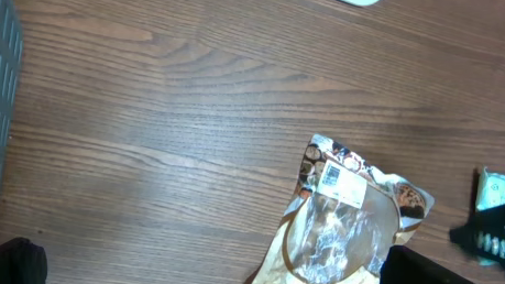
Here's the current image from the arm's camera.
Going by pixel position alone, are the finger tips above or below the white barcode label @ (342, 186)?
In the photo, the finger tips are below the white barcode label @ (342, 186).
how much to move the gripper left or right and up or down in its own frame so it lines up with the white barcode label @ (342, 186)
Shift 15.7 cm right and 17.2 cm down.
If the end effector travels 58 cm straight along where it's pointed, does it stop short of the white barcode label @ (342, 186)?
No.
